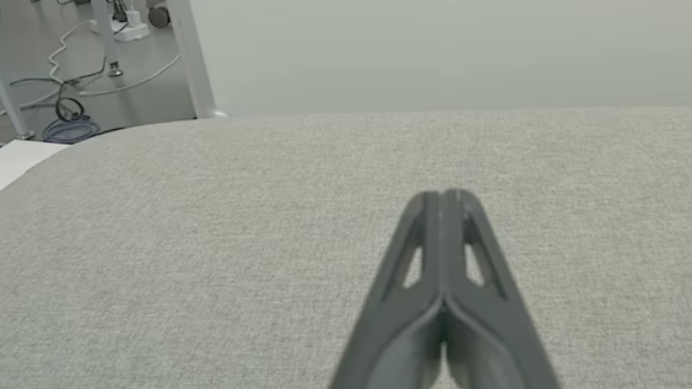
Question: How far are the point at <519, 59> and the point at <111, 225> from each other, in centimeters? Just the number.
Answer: 49

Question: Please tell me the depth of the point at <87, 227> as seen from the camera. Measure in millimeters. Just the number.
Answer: 393

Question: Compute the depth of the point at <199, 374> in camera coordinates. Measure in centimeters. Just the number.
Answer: 28

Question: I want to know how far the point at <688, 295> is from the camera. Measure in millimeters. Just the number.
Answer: 265

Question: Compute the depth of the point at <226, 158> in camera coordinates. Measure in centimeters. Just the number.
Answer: 44

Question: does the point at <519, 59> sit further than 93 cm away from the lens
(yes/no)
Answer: No.

